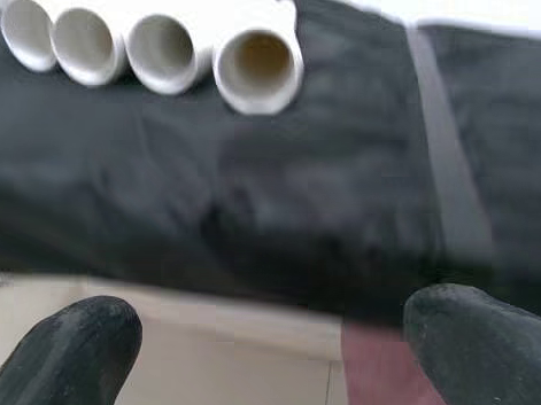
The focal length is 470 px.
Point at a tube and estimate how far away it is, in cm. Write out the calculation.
Location: (269, 22)
Edge pixels: (214, 56), (301, 56)
Apparent size = 301 - 214 = 87 px
Physical size ≈ 5.6 cm
Depth = focal length × physical size / apparent size = 470 × 5.6 / 87 = 30.3 cm
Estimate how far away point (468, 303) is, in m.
0.083
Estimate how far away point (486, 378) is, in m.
0.075
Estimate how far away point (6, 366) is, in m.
0.070
